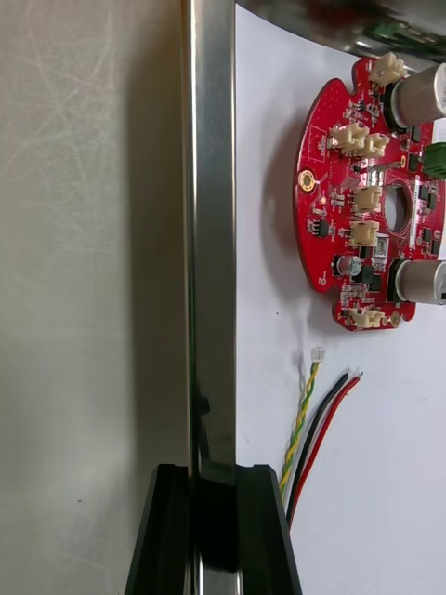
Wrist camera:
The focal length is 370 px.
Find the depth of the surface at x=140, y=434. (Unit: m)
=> 0.115 m.
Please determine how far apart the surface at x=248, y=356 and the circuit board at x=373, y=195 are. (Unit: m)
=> 0.077 m.
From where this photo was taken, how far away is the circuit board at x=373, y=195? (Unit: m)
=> 0.137 m.
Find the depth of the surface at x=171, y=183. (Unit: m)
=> 0.112 m.
